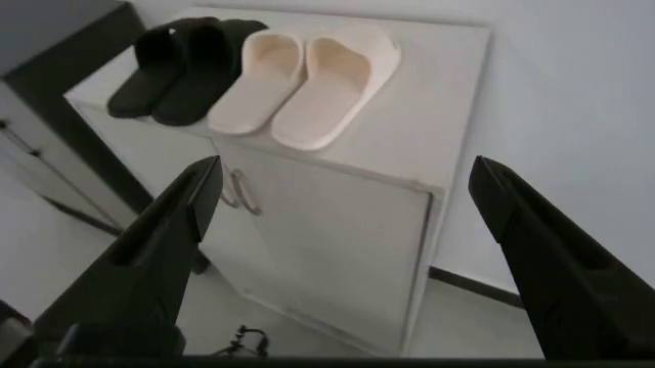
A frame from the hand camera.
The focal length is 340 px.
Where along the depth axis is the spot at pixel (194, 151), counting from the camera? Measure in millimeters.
454 millimetres.
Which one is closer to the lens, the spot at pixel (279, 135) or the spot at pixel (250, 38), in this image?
The spot at pixel (279, 135).
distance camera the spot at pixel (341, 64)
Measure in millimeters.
396 millimetres.
